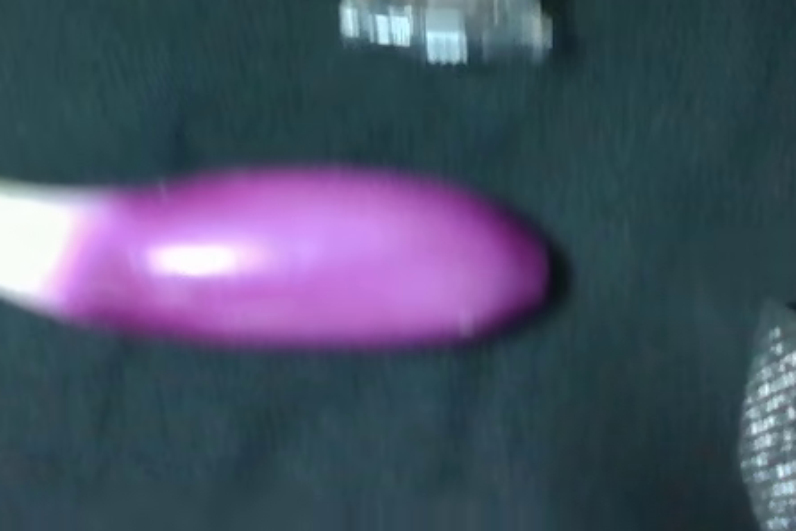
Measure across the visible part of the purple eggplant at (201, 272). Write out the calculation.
Real span ≈ 4.5 cm
Opposite edges: (200, 341), (204, 176)
Span in pixels = √((204 − 200)² + (341 − 176)²) = 165 px
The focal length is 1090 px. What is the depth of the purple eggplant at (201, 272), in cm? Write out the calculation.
Distance from the camera = focal length × real span ÷ span in pixels = 1090 × 4.5 ÷ 165 = 29.7 cm
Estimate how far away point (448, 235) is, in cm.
28.8
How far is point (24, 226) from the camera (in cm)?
31.0
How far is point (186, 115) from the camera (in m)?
0.33
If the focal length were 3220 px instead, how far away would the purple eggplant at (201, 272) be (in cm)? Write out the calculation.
Distance from the camera = focal length × real span ÷ span in pixels = 3220 × 4.5 ÷ 165 = 87.8 cm
